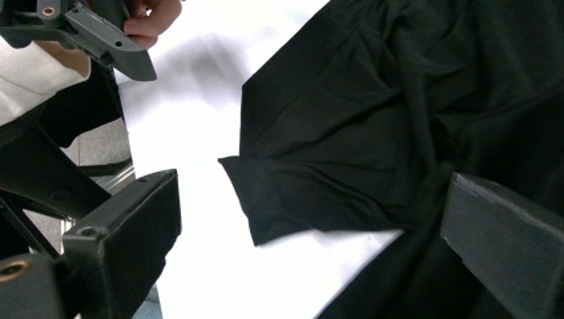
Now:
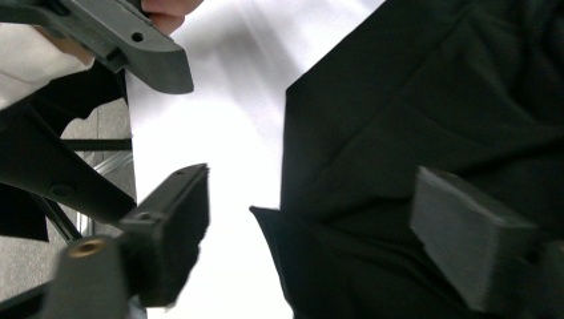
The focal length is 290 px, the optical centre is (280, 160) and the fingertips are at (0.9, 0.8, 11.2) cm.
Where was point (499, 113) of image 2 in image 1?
[369, 85]
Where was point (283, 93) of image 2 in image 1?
[240, 89]
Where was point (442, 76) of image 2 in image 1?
[340, 67]
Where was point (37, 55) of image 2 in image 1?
[46, 70]
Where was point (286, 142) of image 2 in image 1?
[242, 118]
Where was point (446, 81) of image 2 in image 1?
[342, 70]
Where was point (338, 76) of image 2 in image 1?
[275, 74]
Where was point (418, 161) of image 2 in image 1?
[322, 118]
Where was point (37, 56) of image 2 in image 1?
[46, 71]
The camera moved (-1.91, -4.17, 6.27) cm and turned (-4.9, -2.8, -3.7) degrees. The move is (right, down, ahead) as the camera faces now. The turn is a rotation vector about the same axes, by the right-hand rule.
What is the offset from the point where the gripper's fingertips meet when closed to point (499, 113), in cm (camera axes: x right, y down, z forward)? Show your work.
In image 1: (369, 85)
Lens distortion: small
Without the rotation = (369, 85) rotated by (4.9, 2.8, 3.7) degrees = (393, 63)
Shift in x = 393 - 499 = -106 px
Pixels from centre = 393 - 280 = 113 px
Depth = (focal length * move right - pixels from centre * move ahead) / shift = (290 * (-1.91) - 113 * 6.27) / (-106) = (-553.9 - 708.51) / (-106) = -1262.41 / (-106) = 11.9 cm
Right of the camera = (x - centre x) * depth / focal length = (499 - 280) * 11.9 / 290 = 9.0 cm
Down from the camera = (y - centre y) * depth / focal length = (113 - 160) * 11.9 / 290 = -1.9 cm
Offset = (right, down, depth) - fingertips = (9.0, -1.9, 11.9) - (0.9, 0.8, 11.2) = (8.1, -2.7, 0.7) cm
Between the fingers? no
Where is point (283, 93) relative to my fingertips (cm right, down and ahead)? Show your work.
In image 1: (240, 89)
Lens distortion: small
Without the rotation = (240, 89) rotated by (4.9, 2.8, 3.7) degrees = (259, 60)
Shift in y = 60 - 93 = -33 px
Pixels from centre = 60 - 160 = -100 px
Depth = (focal length * move down - pixels from centre * move ahead) / shift = (290 * (-4.17) - (-100) * 6.27) / (-33) = (-1209.3 - (-627)) / (-33) = -582.3 / (-33) = 17.6 cm
Right of the camera = (x - centre x) * depth / focal length = (283 - 280) * 17.6 / 290 = 0.2 cm
Down from the camera = (y - centre y) * depth / focal length = (93 - 160) * 17.6 / 290 = -4.1 cm
Offset = (right, down, depth) - fingertips = (0.2, -4.1, 17.6) - (0.9, 0.8, 11.2) = (-0.7, -4.9, 6.4) cm
Between the fingers? no
